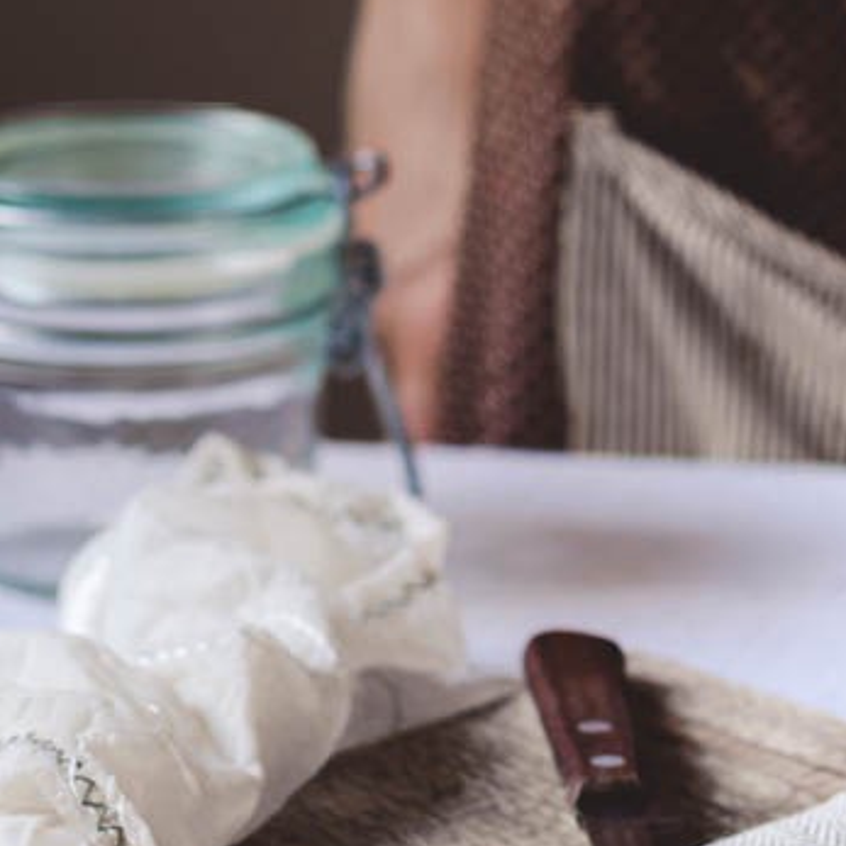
the metal wire clasp located at (359, 310) distance from viewpoint ... 95.2 cm.
